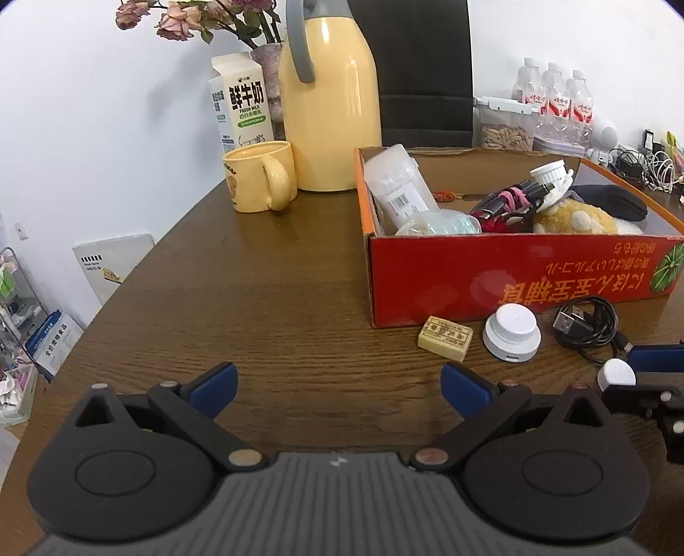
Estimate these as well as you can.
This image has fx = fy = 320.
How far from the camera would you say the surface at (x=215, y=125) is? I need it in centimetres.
62.0
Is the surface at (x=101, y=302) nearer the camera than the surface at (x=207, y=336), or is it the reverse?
surface at (x=207, y=336)
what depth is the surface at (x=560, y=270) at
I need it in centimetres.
17.9
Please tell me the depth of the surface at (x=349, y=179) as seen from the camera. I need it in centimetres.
42.1
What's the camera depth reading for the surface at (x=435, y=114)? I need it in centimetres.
47.6
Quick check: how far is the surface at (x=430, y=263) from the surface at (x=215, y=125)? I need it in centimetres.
65.4
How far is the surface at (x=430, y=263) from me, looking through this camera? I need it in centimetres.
17.9
